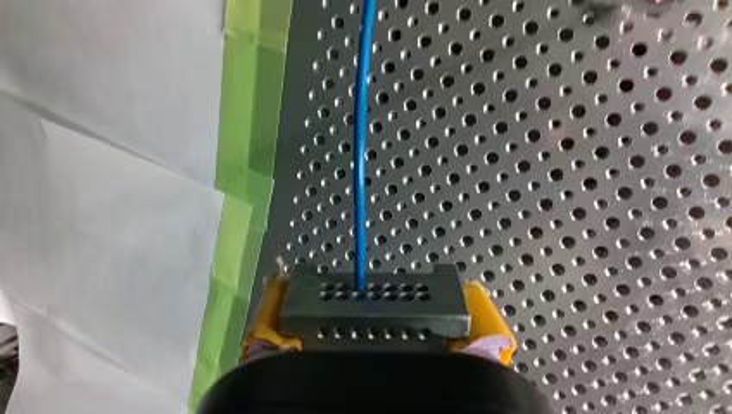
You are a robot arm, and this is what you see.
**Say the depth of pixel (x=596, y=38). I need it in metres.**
Depth: 0.294 metres.

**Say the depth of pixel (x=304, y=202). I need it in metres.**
Depth: 0.391 metres.

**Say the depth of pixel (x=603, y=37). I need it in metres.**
Depth: 0.293 metres.

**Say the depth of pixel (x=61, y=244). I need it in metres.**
Depth: 0.521 metres.

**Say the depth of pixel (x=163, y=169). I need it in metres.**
Depth: 0.432 metres.

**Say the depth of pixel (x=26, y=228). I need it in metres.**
Depth: 0.534 metres.

